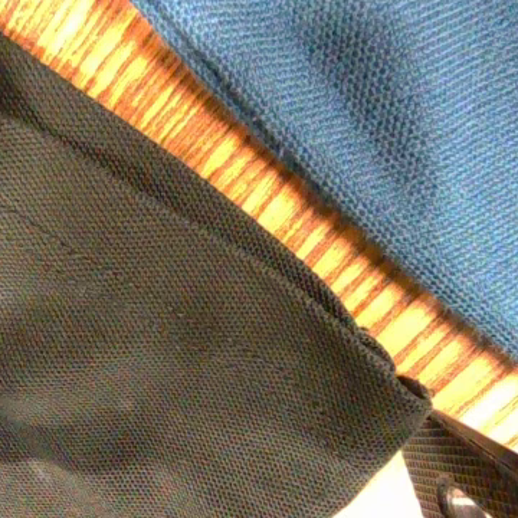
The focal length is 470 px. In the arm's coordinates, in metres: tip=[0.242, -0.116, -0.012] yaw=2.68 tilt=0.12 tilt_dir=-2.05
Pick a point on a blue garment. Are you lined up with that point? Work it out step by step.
Blue garment: pixel (466, 115)
Spot straight below the gripper: (204, 428)
Error right in the picture: about 0.042 m
Error up in the picture: about 0.061 m
Picture right, in the arm's axes = (cos(yaw), sin(yaw)) = (cos(2.68), sin(2.68)) = (-0.895, 0.445)
Picture up, in the arm's axes = (-sin(yaw), cos(yaw)) = (-0.445, -0.895)
Move = error right * picture right + error up * picture up = 0.042 * (-0.895, 0.445) + 0.061 * (-0.445, -0.895) = (-0.065, -0.036) m
New position = tip + move = (0.242, -0.116) + (-0.065, -0.036) = (0.177, -0.152) m
Distance to move = sqrt((-0.065)^2 + (-0.036)^2) = 0.074 m
Lined up (within 0.02 m)? 0.074 >= 0.02, so no
